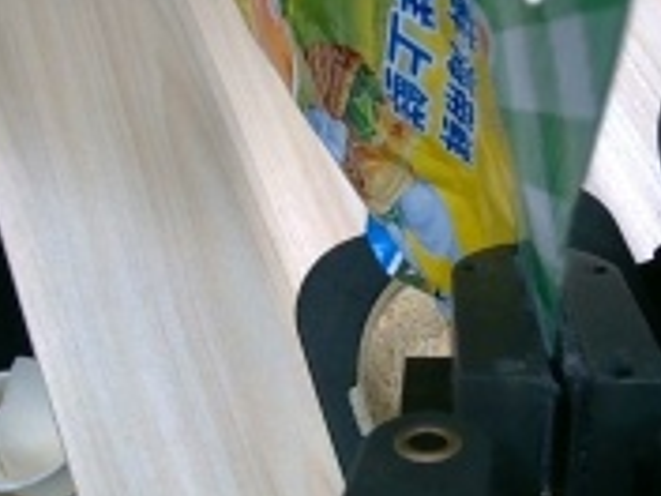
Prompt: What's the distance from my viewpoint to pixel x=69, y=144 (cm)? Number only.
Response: 29.6

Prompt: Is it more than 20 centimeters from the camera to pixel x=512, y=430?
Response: nope

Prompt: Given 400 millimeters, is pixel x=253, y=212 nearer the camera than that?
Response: yep

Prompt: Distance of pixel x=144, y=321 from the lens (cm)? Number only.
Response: 26.9

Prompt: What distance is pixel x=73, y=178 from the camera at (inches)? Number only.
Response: 11.5

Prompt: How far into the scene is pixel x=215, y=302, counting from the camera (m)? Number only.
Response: 0.268

